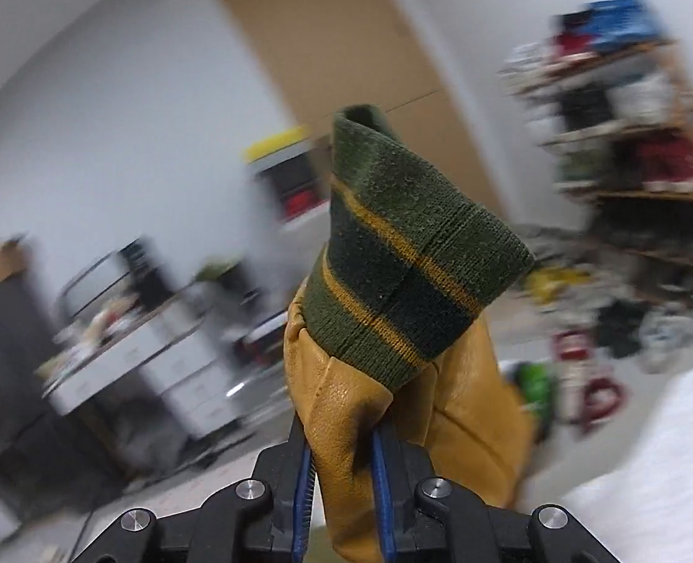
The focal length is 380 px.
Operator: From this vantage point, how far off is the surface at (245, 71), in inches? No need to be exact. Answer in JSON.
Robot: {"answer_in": 71}
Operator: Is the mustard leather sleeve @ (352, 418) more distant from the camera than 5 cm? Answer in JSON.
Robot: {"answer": true}
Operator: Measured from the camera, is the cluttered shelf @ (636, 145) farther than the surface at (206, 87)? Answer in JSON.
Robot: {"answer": false}
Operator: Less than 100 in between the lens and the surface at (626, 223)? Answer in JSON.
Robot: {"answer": true}
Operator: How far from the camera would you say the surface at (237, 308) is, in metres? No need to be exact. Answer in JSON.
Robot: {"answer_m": 1.91}
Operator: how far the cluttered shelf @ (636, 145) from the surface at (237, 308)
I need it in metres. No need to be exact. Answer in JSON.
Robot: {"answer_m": 1.86}
